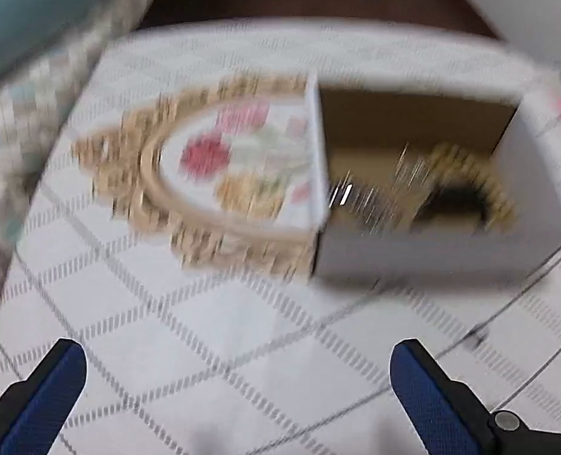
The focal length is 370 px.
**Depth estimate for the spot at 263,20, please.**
About 1.220m from the camera.

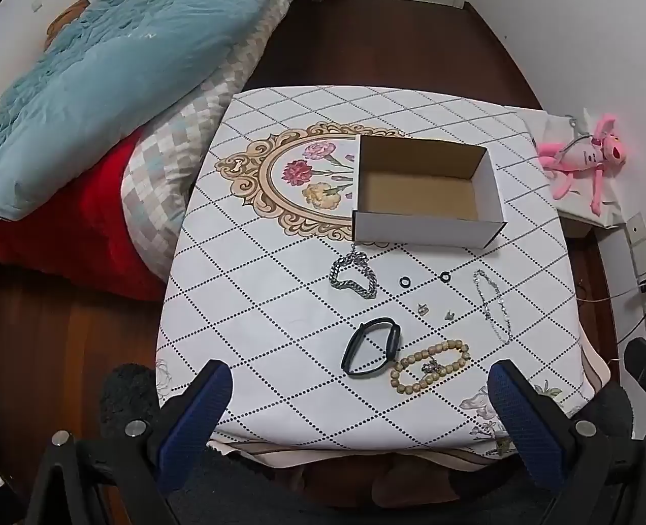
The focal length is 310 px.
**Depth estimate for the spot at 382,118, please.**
About 0.480m from the camera.

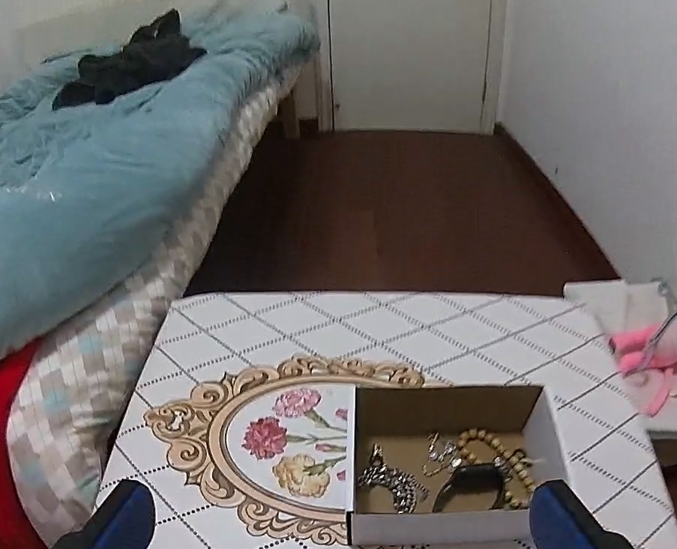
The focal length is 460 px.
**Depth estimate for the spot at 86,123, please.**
About 1.119m from the camera.

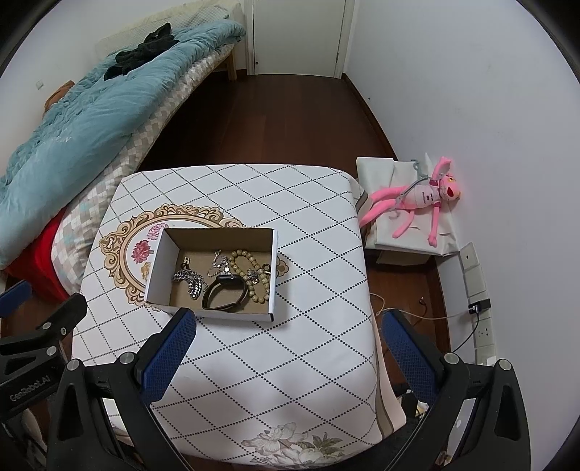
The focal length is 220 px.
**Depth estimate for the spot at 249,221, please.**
About 0.404m from the camera.

